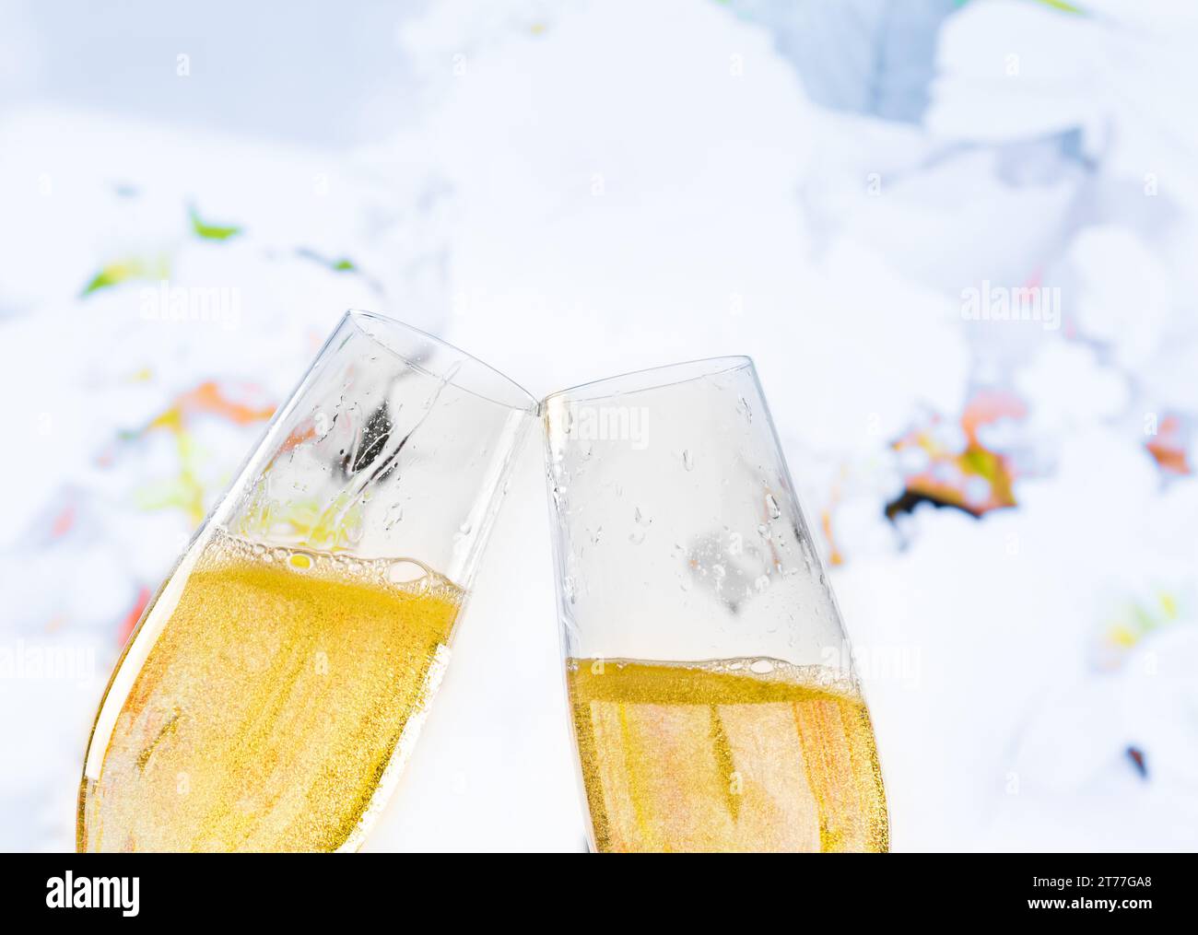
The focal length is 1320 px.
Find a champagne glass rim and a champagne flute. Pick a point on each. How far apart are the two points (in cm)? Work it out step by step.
Champagne glass rim: at (651, 379), depth: about 30.9 cm
Champagne flute: at (307, 608), depth: about 29.9 cm
Difference across the image: about 9.5 cm
Depth difference = 30.9 - 29.9 = 1.0 cm
Distance = sqrt(difference across the image^2 + depth difference^2) = sqrt(9.5^2 + 1.0^2) = 9.6 cm
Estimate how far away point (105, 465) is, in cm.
38.6
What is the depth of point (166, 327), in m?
0.387
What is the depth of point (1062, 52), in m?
0.389
